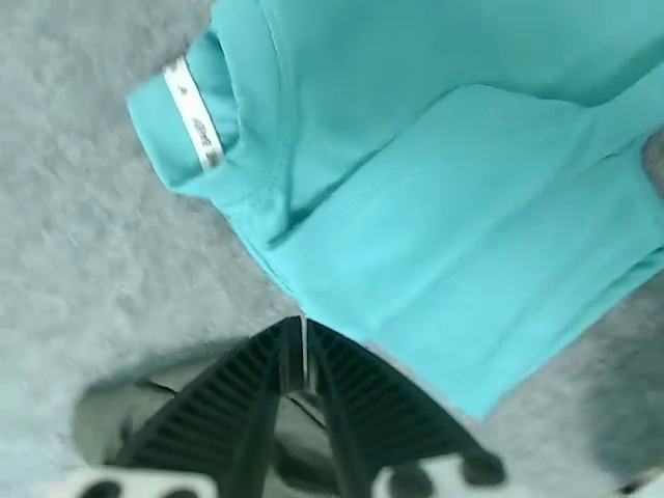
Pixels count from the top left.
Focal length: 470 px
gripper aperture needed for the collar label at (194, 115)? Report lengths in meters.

~0.012m

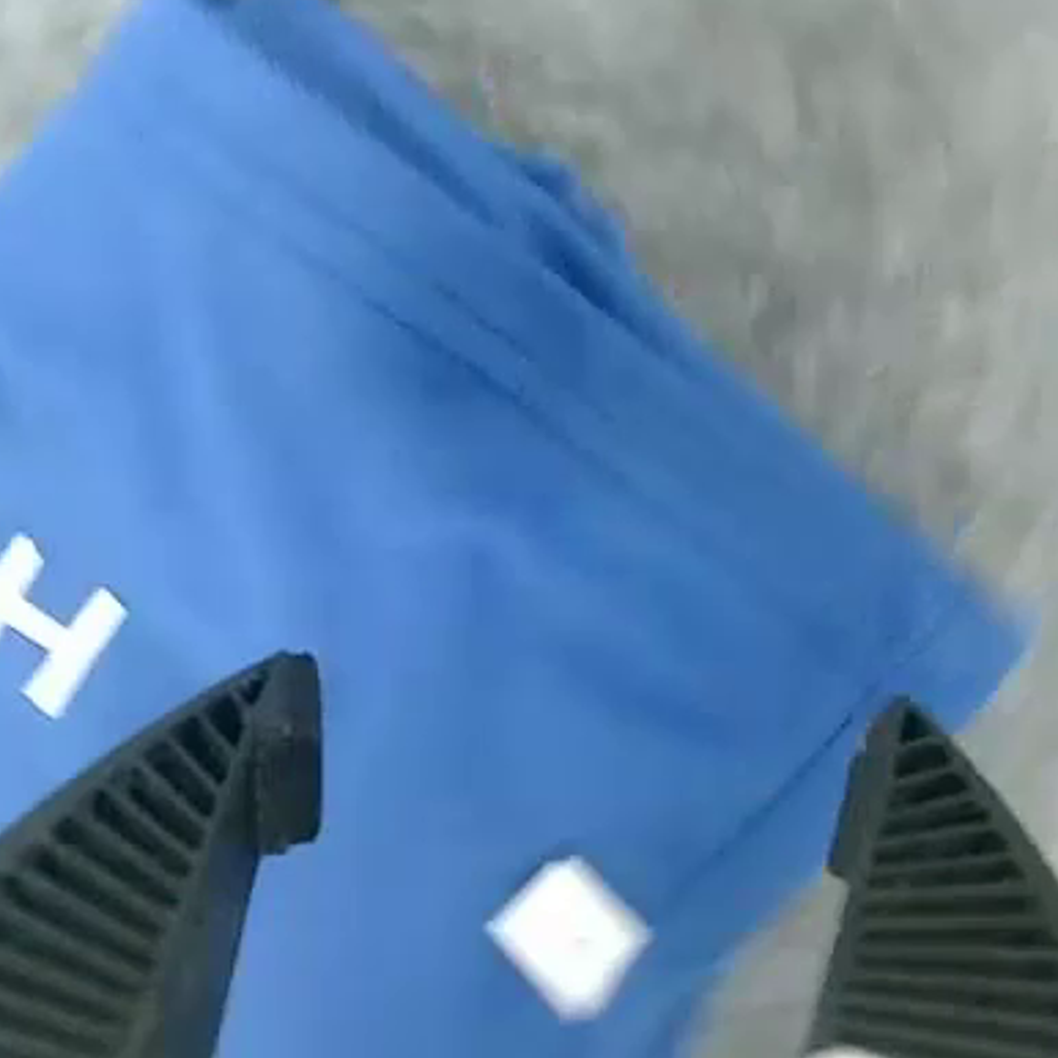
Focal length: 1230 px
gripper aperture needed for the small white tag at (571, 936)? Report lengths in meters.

~0.020m

